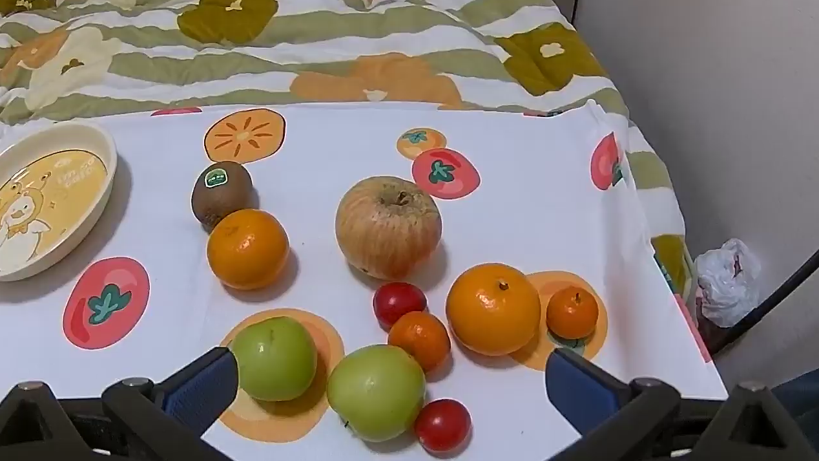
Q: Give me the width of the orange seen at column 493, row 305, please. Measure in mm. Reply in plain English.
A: Close to 61 mm.
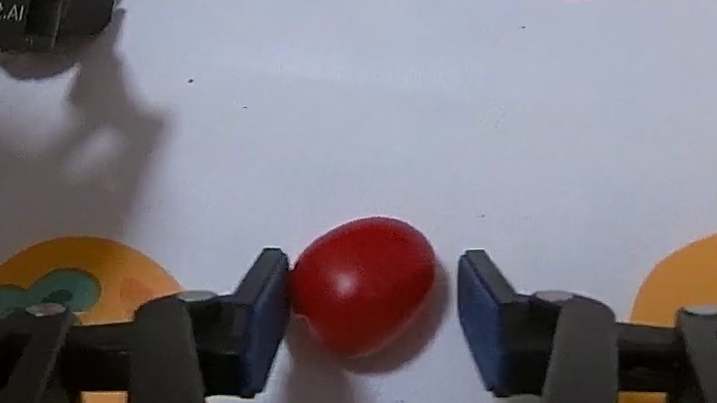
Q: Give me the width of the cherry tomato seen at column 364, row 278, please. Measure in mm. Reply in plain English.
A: Close to 34 mm.
